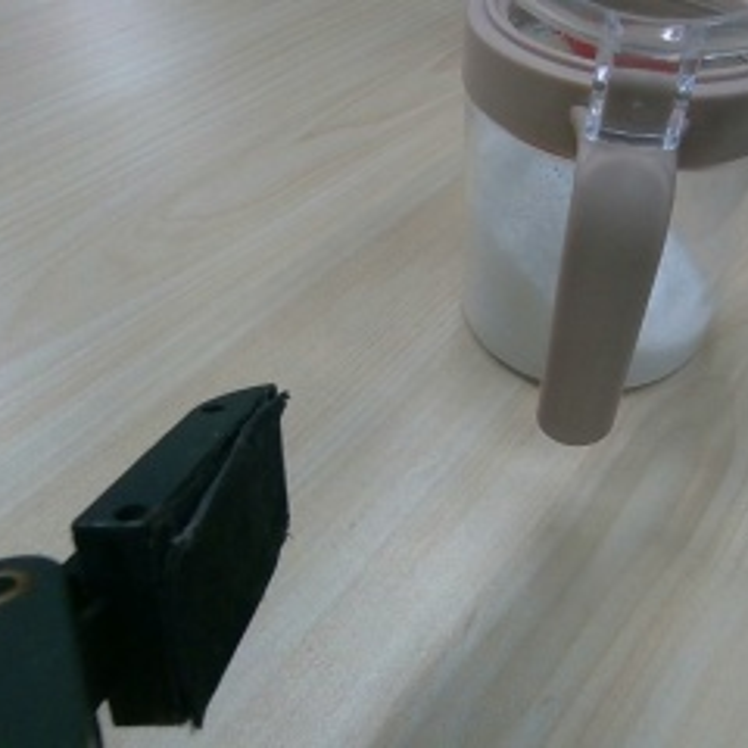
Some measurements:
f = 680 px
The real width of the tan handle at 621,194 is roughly 1.7cm.
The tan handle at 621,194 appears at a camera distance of 12.0cm.
